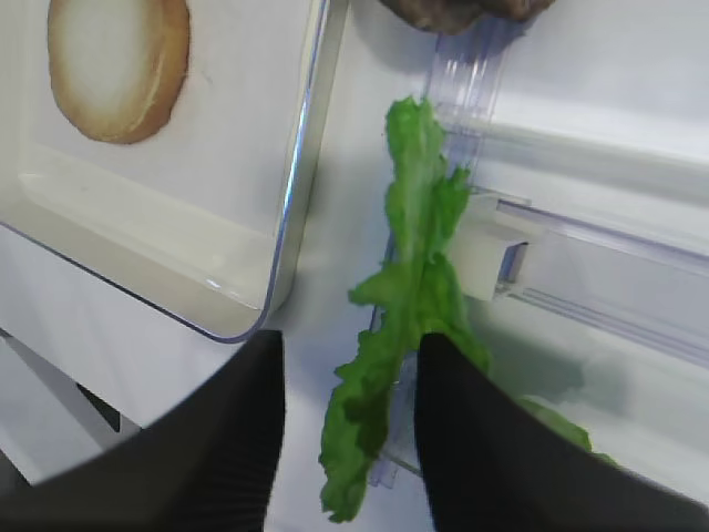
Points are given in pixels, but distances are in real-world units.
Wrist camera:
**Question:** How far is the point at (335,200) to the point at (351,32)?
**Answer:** 7 centimetres

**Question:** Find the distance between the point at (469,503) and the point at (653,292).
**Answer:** 13 centimetres

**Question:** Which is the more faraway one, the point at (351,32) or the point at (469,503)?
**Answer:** the point at (351,32)

